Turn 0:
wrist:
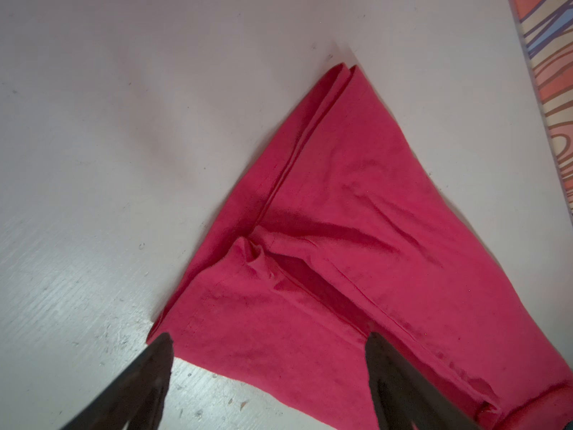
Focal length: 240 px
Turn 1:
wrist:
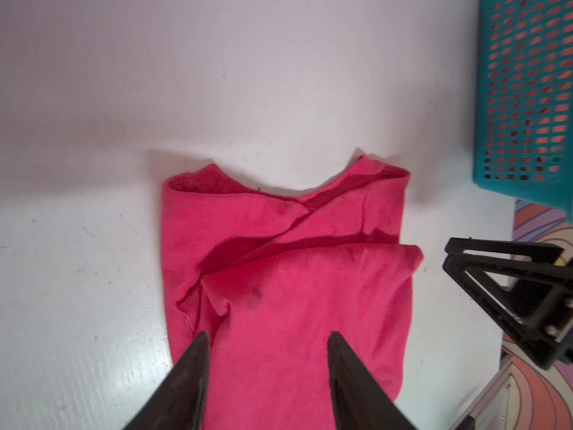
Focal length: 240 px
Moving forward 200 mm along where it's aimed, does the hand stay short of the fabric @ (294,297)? No
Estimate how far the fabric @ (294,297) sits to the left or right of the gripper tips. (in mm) right by 22
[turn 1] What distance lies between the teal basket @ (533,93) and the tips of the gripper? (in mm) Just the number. 412
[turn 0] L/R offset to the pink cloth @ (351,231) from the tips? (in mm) right by 70
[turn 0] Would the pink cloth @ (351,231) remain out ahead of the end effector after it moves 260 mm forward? No
